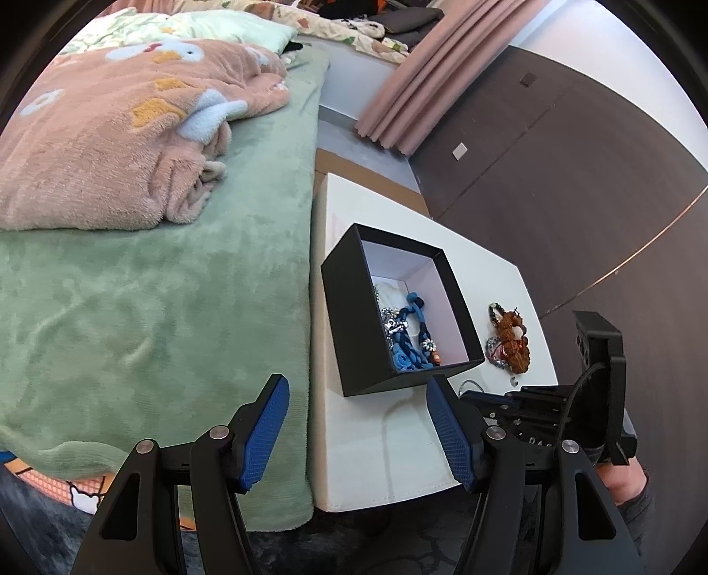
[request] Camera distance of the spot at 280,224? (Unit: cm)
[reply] Approx. 24.6 cm.
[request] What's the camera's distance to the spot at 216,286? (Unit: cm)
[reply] Approx. 18.2 cm.
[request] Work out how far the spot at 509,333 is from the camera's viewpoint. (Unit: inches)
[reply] Approx. 12.4 in.
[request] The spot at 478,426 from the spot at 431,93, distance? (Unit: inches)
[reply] Approx. 67.8 in.
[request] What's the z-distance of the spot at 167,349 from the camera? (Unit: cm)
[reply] Approx. 14.4 cm.
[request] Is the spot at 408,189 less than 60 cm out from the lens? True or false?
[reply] False.
